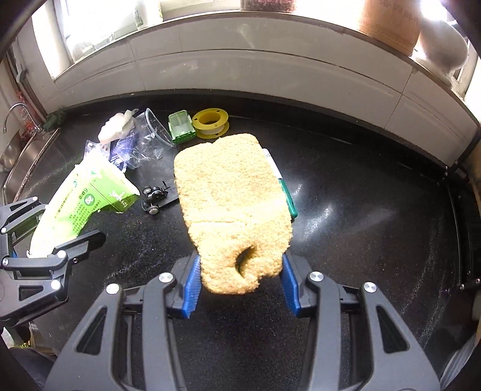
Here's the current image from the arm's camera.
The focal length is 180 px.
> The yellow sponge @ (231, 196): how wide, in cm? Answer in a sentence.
The span of the yellow sponge @ (231, 196) from edge to edge is 6.0 centimetres.
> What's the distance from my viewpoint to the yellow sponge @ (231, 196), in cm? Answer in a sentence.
The distance from the camera to the yellow sponge @ (231, 196) is 11.0 centimetres.
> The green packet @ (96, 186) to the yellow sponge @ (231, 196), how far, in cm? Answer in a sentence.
The estimated distance from the yellow sponge @ (231, 196) to the green packet @ (96, 186) is 11.2 centimetres.
